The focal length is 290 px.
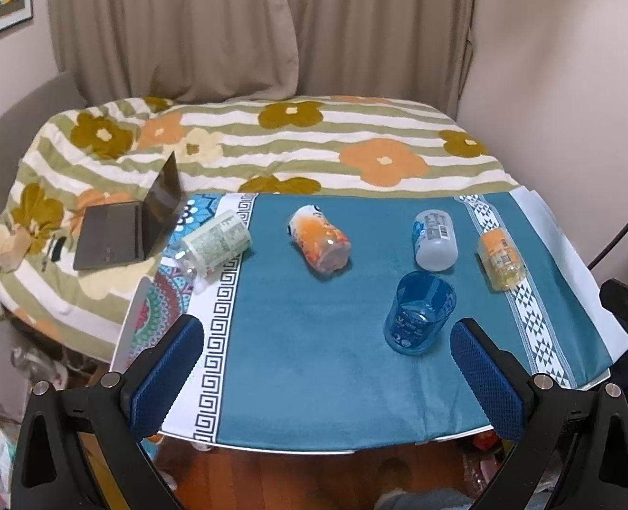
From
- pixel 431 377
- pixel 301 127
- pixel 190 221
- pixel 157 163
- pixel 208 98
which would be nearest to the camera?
pixel 431 377

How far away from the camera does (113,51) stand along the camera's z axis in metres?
1.08

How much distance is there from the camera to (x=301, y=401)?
0.34 meters

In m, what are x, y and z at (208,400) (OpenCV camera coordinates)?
(-0.136, 0.188, 0.326)

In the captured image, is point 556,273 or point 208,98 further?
point 208,98

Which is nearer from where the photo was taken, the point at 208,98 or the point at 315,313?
the point at 315,313

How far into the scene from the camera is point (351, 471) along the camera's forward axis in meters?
0.73

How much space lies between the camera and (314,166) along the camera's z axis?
1046 mm

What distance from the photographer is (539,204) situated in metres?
0.55

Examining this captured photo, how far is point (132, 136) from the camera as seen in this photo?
121.1 centimetres

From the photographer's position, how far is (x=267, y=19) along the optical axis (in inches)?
40.34

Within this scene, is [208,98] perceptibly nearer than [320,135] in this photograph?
No

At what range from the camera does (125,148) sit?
3.762 ft

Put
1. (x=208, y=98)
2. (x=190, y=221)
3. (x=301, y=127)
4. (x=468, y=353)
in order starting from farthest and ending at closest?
(x=208, y=98) > (x=301, y=127) > (x=190, y=221) > (x=468, y=353)

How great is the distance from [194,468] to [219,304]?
716 mm

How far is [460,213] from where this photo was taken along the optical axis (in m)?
0.58

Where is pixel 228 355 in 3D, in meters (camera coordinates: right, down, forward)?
(-0.118, 0.138, 0.374)

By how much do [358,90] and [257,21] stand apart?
0.73m

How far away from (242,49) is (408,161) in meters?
1.01

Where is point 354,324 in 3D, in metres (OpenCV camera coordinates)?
(0.057, 0.100, 0.414)

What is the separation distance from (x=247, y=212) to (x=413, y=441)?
1.596ft

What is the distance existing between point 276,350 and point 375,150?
0.98m

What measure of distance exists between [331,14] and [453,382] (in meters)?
1.69
